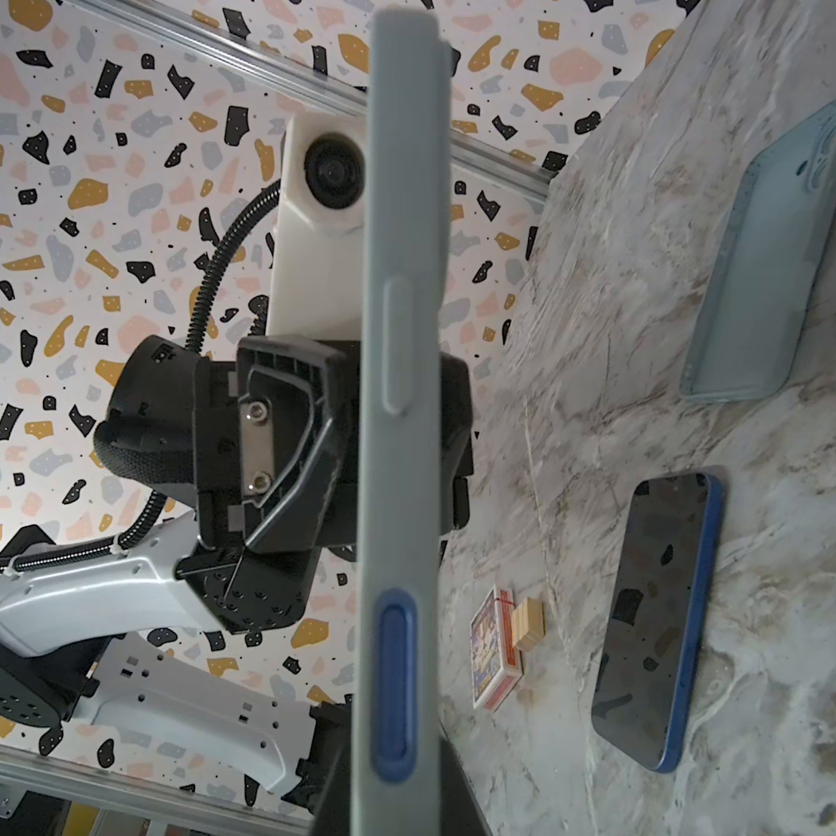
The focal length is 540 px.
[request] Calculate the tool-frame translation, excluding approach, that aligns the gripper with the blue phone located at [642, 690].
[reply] Shift 13.1 cm to the right and 14.3 cm down.
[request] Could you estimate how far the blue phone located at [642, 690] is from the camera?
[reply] Estimated at 28.8 cm.
